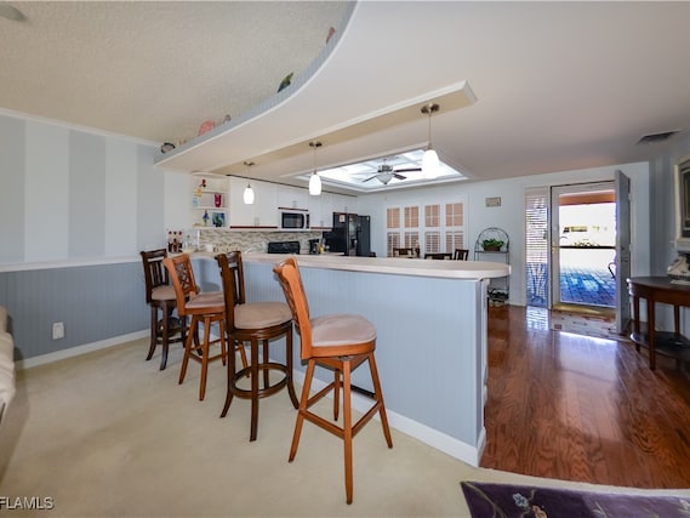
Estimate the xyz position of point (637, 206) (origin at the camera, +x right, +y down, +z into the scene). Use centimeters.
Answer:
(421, -75, 385)

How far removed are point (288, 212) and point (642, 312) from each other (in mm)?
5721

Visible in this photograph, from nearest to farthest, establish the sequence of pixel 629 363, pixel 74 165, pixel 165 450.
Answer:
pixel 165 450 < pixel 629 363 < pixel 74 165

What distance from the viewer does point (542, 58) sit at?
1.53m

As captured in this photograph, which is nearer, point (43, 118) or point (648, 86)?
point (648, 86)

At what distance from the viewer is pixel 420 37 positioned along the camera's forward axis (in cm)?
134

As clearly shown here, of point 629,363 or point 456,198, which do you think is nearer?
point 629,363

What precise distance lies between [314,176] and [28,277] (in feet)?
9.62

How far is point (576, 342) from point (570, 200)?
3.97 m

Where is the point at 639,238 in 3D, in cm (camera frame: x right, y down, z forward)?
(423, -30, 383)

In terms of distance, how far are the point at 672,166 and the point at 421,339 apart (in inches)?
151

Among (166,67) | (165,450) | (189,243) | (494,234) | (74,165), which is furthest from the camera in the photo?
(494,234)

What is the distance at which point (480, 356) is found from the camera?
1592mm

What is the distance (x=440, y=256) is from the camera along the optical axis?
4.36m

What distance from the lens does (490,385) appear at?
228 centimetres

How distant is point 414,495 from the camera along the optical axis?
4.27ft

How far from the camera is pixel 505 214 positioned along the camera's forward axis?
4990 mm

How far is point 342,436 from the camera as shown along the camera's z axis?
4.30 feet

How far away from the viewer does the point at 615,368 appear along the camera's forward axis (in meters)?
2.47

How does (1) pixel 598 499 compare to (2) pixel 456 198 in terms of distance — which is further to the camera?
(2) pixel 456 198

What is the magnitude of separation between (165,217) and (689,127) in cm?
570

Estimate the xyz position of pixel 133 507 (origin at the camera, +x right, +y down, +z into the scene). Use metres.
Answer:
(-0.94, 1.11, 1.31)

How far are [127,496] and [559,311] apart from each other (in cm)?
545
